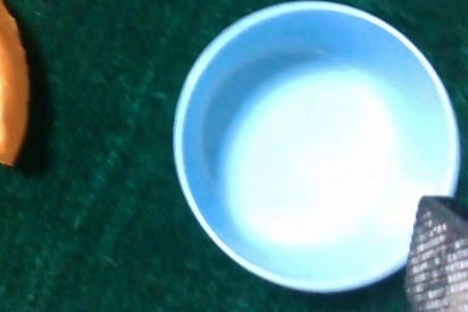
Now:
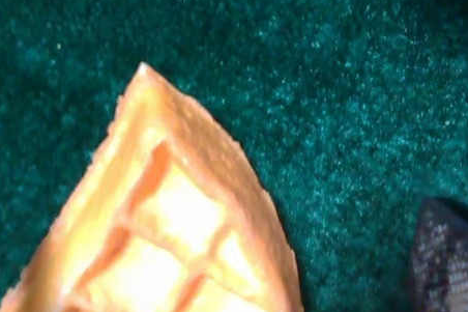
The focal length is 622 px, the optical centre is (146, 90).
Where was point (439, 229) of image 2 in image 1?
on the gripper
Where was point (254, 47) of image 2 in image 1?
out of view
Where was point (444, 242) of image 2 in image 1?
on the gripper
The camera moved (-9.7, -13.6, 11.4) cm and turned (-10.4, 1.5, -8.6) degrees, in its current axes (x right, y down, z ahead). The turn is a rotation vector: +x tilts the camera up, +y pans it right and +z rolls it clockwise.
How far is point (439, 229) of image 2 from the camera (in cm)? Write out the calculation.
Same point in image 1: it moves with the camera, so can't triangulate
Depth ≈ 11.5 cm
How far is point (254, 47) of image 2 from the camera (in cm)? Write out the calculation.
Same point in image 1: out of view, so can't triangulate
Depth ≈ 17.1 cm
